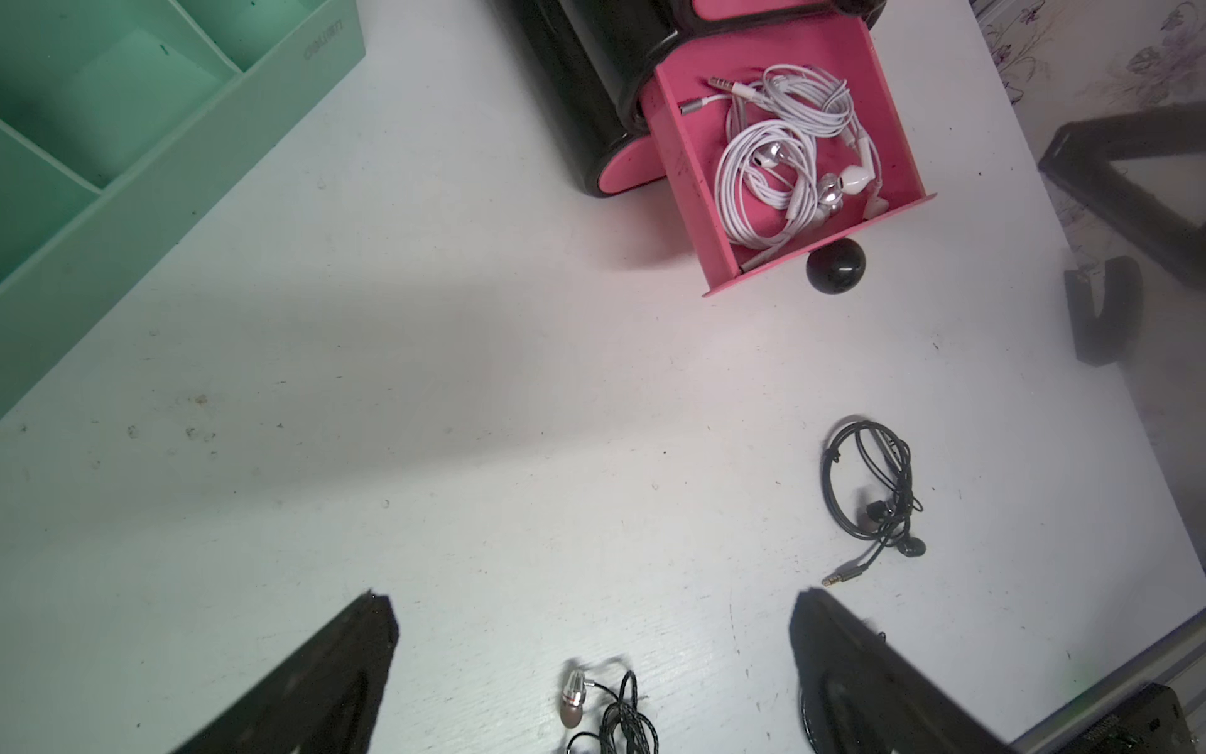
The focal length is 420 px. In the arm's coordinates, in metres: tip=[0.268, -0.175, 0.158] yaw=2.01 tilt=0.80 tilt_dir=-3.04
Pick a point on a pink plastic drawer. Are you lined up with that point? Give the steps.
Pink plastic drawer: at (823, 40)
Going straight down, the gripper lands at: (508, 545)
Offset right in the image ~ 0.175 m
Offset up in the image ~ 0.289 m
Image right, in the arm's axes = (cos(yaw), sin(yaw)) = (cos(2.01), sin(2.01)) = (-0.425, 0.905)
Image up, in the arm's axes = (-sin(yaw), cos(yaw)) = (-0.905, -0.425)
Move = offset right * image right + offset up * image up = 0.175 * (-0.425, 0.905) + 0.289 * (-0.905, -0.425) = (-0.336, 0.036) m
Goal = tip + move = (0.268, -0.175) + (-0.336, 0.036) = (-0.068, -0.139) m
Length of the move = sqrt((-0.336)**2 + 0.036**2) = 0.338 m
Lined up (within 0.02 m)? 0.338 >= 0.02, so no
